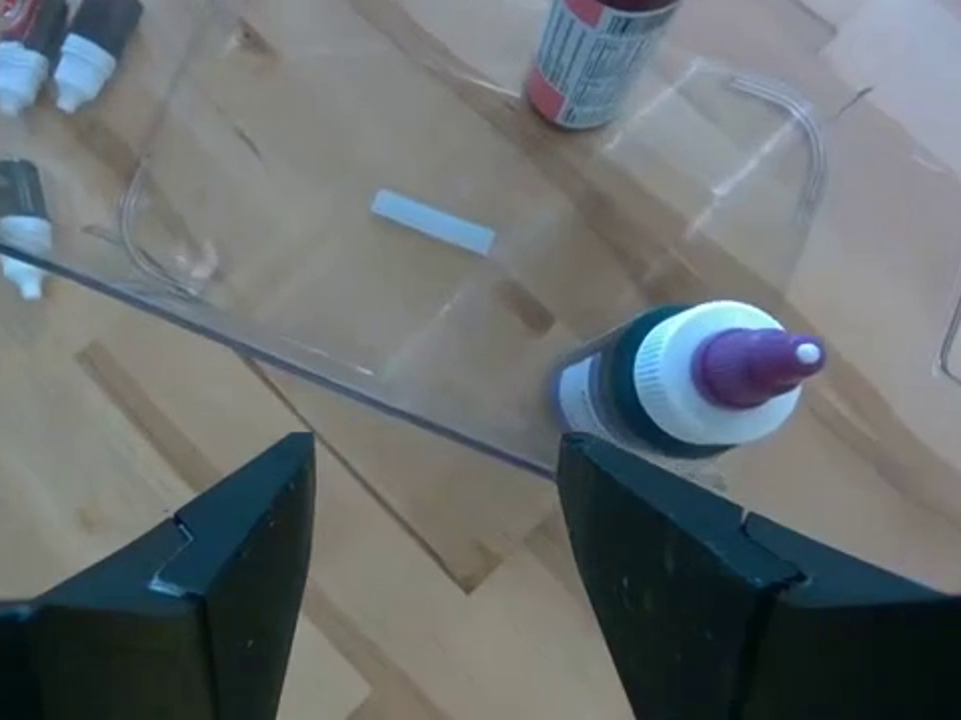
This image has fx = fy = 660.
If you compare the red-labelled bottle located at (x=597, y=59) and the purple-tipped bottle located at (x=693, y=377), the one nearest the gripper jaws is the purple-tipped bottle.
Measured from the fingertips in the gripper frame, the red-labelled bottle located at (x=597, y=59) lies 0.048 m to the right, 0.070 m up and 0.110 m forward.
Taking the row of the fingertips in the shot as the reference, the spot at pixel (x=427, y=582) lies below it.
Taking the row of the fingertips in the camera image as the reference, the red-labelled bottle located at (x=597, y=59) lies above it.
